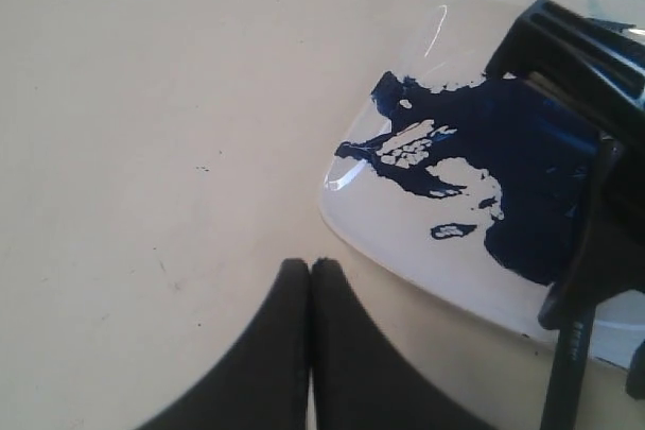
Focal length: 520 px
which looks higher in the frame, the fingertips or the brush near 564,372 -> the fingertips
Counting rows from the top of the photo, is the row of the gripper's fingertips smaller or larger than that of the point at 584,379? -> smaller
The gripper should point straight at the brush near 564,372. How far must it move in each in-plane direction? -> right 11 cm, down 9 cm
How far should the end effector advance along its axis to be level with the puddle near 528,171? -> 17 cm
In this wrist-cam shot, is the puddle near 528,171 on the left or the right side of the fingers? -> right
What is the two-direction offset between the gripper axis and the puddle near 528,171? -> right 12 cm, down 4 cm
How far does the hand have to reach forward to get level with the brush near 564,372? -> 7 cm
